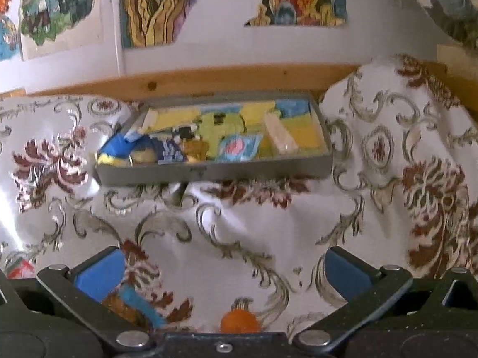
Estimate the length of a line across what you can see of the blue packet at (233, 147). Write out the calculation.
Physical size ≈ 5.9 cm
Edges: (219, 147), (258, 147)
Size in pixels = 258 − 219 = 39 px
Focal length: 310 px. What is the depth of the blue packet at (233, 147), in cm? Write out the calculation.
Distance from the camera = focal length × physical size ÷ size in pixels = 310 × 5.9 ÷ 39 = 46.9 cm
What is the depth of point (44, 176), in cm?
44.3
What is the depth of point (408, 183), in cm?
32.3
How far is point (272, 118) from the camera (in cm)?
50.1
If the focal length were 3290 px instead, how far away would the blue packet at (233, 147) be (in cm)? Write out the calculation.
Distance from the camera = focal length × physical size ÷ size in pixels = 3290 × 5.9 ÷ 39 = 497.7 cm
